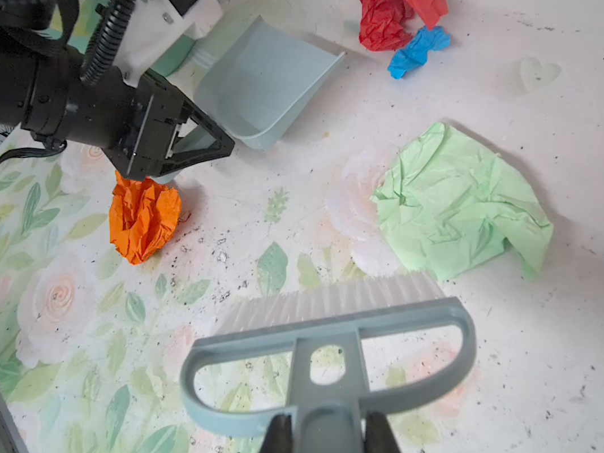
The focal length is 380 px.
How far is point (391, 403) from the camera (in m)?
0.095
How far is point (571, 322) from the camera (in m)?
0.258
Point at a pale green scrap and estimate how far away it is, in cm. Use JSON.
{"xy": [461, 199], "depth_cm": 29.4}
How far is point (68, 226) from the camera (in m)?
0.447
